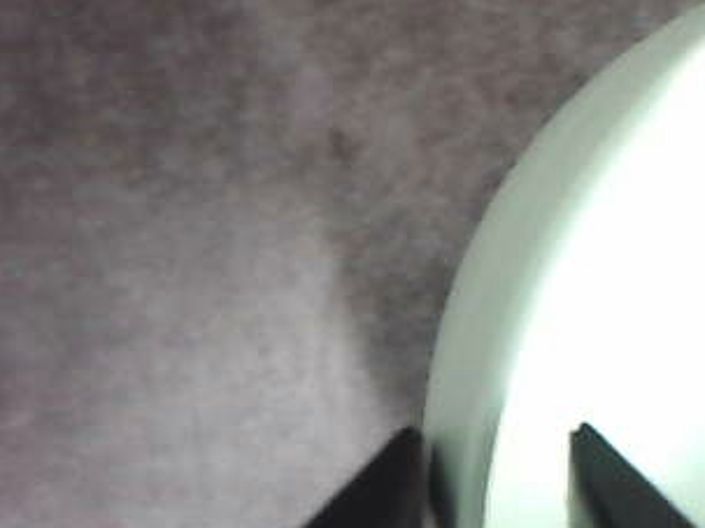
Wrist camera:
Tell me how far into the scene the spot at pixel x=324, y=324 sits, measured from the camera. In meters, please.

0.163m

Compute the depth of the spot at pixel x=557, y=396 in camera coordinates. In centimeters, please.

15.7cm

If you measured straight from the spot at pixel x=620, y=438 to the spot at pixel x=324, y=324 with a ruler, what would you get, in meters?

0.050m

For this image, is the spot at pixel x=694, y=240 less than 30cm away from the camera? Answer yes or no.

yes

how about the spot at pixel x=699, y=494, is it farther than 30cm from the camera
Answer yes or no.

no

